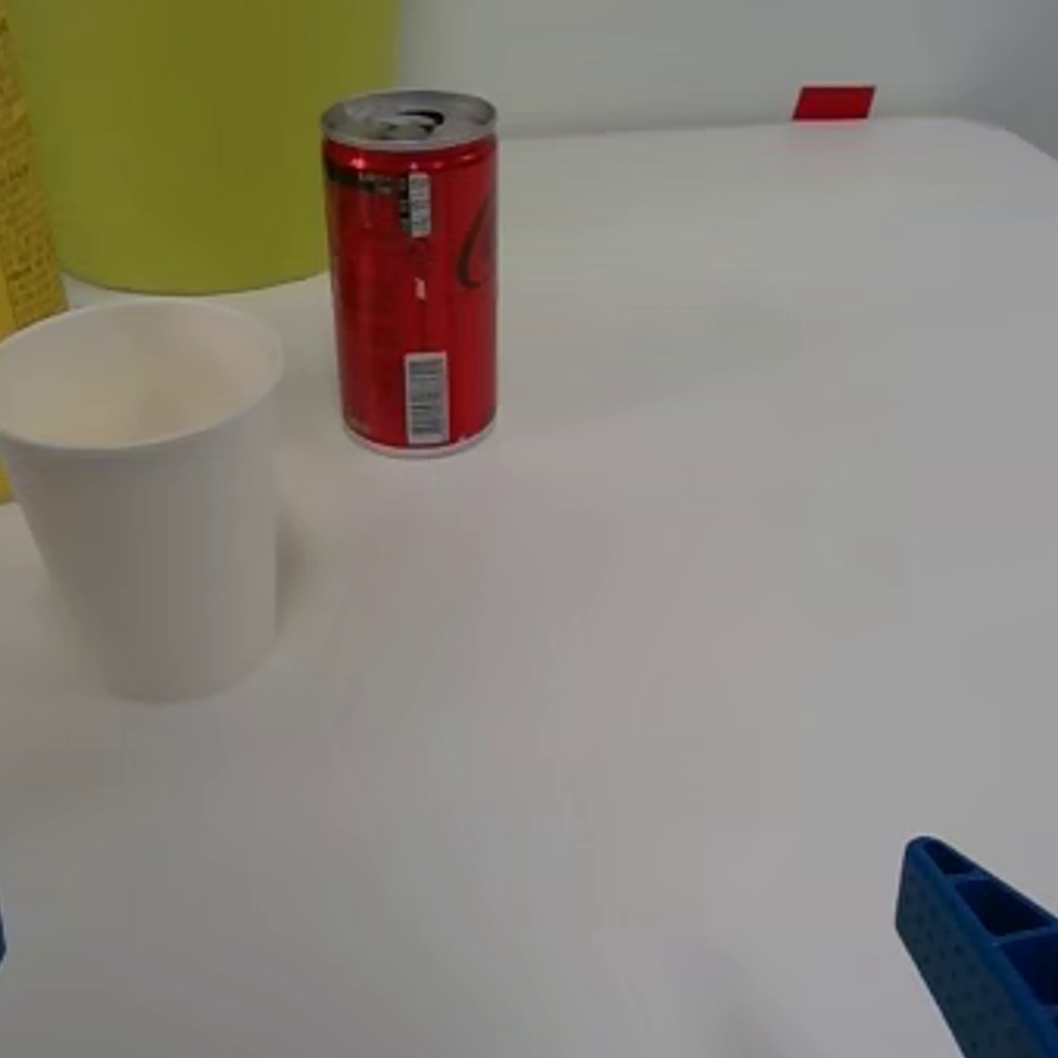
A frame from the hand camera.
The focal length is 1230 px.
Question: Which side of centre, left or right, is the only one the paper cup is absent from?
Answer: Right.

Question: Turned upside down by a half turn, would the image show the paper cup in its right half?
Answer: Yes.

